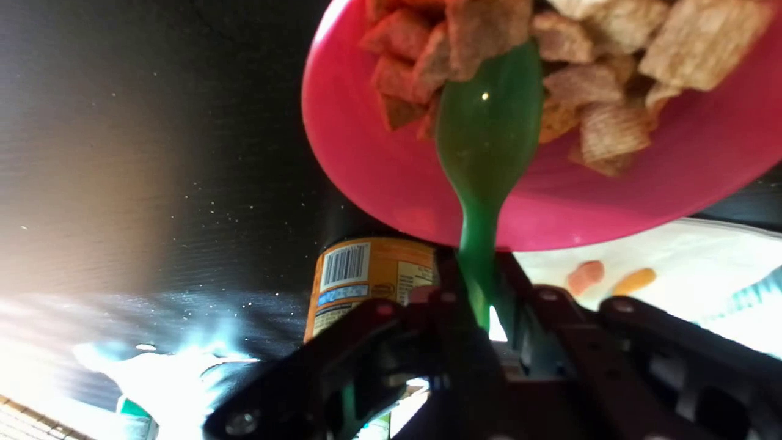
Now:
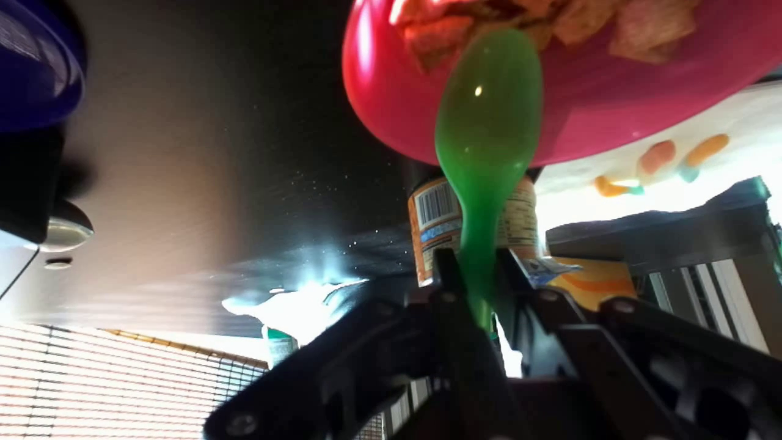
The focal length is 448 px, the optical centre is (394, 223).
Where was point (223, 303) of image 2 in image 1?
[76, 349]
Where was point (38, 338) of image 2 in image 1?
out of view
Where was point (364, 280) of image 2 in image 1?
[253, 359]
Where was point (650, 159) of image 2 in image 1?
[578, 277]
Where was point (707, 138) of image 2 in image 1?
[635, 269]
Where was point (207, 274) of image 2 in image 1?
[61, 300]
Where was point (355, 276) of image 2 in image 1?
[244, 351]
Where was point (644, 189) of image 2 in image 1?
hidden
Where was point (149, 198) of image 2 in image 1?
[4, 167]
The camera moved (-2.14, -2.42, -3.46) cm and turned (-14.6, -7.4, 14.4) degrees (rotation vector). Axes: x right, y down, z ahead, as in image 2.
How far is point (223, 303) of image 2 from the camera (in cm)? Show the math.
Match in image 1: (76, 349)
Lens distortion: small
Corrected for the turn = (76, 349) rotated by (14.6, 7.4, -14.4) degrees = (192, 287)
Shift in x = 192 - 223 = -31 px
Pixels from centre = 192 - 394 = -202 px
Depth = (focal length * move right - pixels from centre * move ahead) / shift = (448 * (-2.14) - (-202) * (-3.46)) / (-31) = (-958.72 - 698.92) / (-31) = -1657.64 / (-31) = 53.5 cm
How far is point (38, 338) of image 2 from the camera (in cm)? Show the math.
Match in image 1: out of view, so can't triangulate
Depth by eye ≈ 96.1 cm
